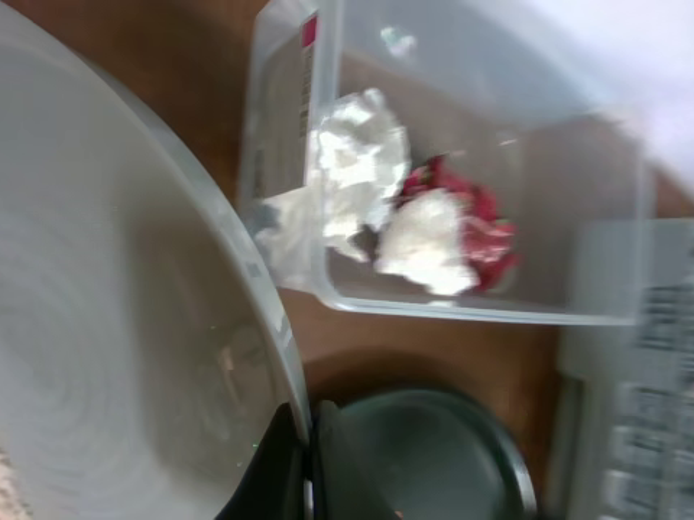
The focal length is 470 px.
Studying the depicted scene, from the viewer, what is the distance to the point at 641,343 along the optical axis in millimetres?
445

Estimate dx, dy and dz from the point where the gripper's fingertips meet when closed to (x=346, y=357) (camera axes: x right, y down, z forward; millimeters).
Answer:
(7, 32, 222)

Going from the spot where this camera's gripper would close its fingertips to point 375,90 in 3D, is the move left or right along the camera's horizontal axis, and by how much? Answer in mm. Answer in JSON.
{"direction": "right", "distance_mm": 26}

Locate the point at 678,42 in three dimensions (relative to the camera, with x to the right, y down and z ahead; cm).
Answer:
(30.6, -20.1, 45.5)

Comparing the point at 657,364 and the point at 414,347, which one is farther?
the point at 657,364

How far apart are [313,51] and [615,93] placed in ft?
1.542

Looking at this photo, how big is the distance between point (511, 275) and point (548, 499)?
227 mm

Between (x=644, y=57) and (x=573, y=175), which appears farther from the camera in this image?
(x=644, y=57)

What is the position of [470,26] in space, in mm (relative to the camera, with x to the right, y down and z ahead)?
(97, -185, 378)

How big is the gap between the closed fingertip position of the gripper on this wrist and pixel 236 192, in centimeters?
19.7

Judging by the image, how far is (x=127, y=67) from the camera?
232 millimetres

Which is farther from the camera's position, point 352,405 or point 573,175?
point 573,175

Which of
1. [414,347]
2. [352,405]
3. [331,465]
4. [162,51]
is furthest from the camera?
[414,347]

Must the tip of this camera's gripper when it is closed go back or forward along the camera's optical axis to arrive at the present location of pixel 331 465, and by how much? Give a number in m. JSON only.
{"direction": "back", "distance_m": 0.028}

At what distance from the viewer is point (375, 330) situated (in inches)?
13.15

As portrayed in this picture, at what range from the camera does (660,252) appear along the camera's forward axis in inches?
17.99

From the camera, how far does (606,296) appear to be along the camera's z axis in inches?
15.07

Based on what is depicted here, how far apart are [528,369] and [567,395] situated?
2.64 inches

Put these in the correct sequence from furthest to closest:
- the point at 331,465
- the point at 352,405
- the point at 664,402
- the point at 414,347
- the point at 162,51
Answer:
the point at 664,402, the point at 414,347, the point at 352,405, the point at 162,51, the point at 331,465

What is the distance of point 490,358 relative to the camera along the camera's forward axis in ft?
1.369

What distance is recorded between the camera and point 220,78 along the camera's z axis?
26.3 cm

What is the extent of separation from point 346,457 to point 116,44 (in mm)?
241

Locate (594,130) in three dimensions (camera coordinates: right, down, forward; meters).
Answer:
(0.212, -0.111, 0.418)

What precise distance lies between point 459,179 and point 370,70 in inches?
3.93

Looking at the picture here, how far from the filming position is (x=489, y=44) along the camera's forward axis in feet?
1.333

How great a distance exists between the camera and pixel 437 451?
37.2cm

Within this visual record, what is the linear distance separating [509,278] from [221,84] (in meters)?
0.303
